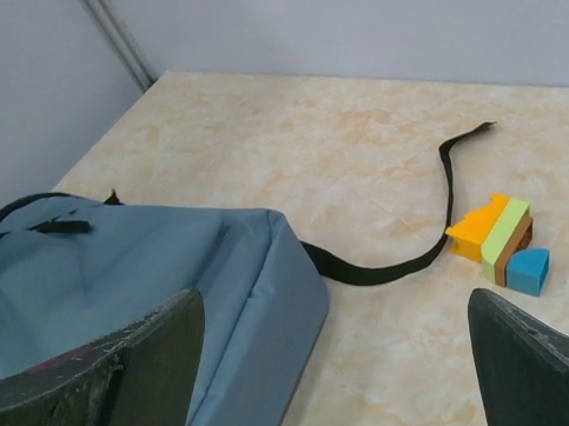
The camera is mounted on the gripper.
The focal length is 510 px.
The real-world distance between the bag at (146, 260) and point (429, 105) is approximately 429 mm.
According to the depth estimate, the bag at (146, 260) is 397 mm from the camera.
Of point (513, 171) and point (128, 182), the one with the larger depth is point (128, 182).
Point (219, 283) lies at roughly 402 mm from the camera.
